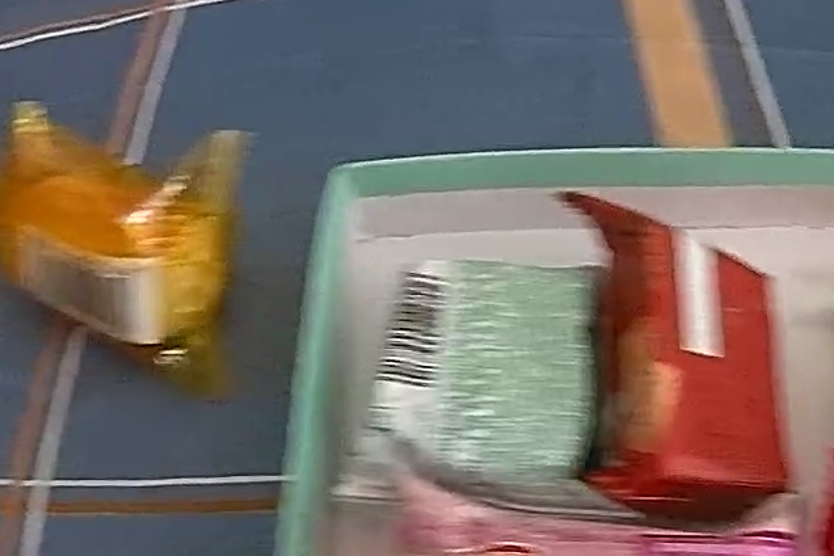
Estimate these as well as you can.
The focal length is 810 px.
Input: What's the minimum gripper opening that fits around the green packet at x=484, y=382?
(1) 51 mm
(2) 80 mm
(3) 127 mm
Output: 1
